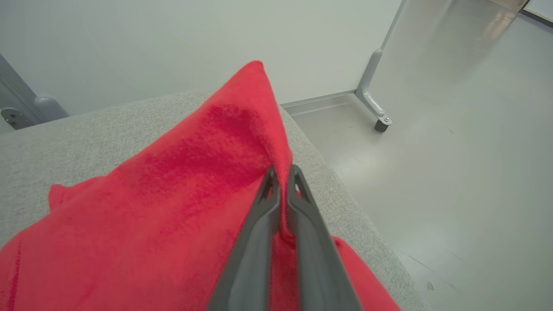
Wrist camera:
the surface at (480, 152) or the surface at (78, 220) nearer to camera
Closer: the surface at (78, 220)
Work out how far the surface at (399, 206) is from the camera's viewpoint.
About 22.7 in from the camera.
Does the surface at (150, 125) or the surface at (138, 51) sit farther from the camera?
The surface at (138, 51), I'd say.
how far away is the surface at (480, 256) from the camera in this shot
It's roughly 19.5 in from the lens.
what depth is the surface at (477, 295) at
17.1 in or so.
